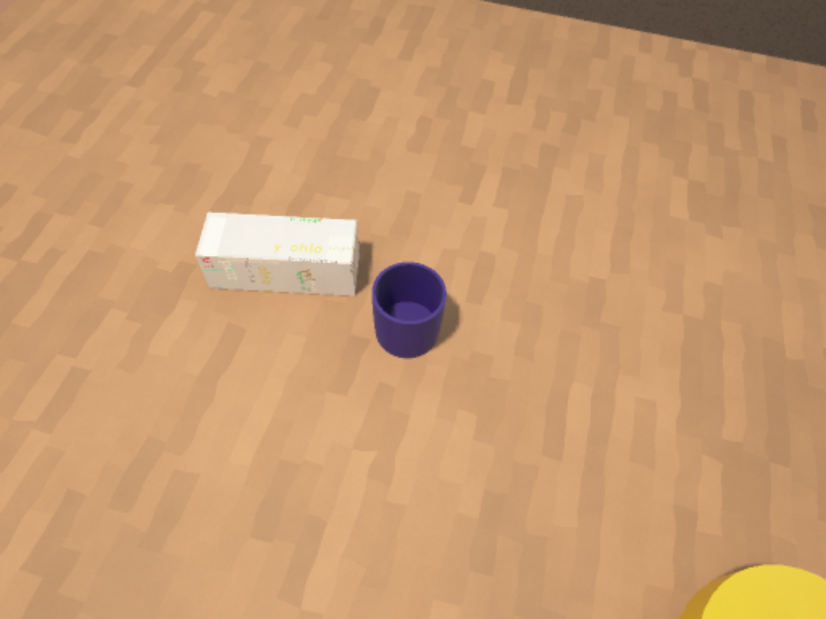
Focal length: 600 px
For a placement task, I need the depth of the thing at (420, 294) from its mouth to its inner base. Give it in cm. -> around 3 cm
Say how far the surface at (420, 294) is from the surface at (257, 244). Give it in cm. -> around 8 cm
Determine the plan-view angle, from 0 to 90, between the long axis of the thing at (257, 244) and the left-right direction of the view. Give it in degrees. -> around 2°
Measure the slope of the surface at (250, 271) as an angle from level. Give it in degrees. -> around 90°
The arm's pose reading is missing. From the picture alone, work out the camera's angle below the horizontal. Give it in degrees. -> around 58°
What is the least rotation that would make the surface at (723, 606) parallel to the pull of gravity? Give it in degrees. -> around 90°
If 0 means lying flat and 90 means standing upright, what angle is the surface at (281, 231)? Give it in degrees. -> around 0°
